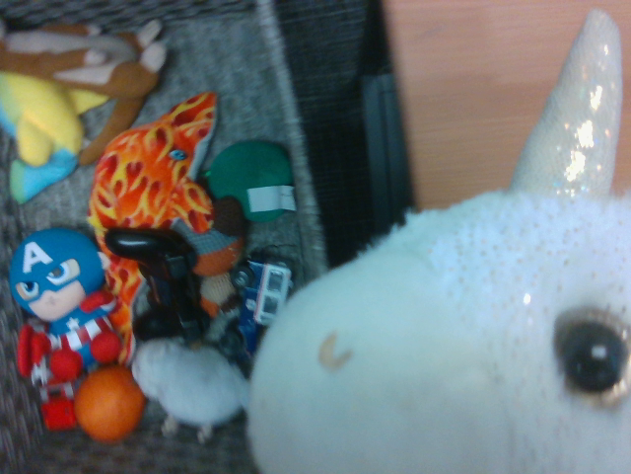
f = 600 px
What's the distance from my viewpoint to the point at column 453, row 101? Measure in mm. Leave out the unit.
272
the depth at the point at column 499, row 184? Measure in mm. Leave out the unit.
270
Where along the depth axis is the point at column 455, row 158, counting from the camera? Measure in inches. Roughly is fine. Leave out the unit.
11
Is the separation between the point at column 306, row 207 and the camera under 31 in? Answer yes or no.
yes
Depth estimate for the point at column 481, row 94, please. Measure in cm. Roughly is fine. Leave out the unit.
27
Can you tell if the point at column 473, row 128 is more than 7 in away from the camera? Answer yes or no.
yes
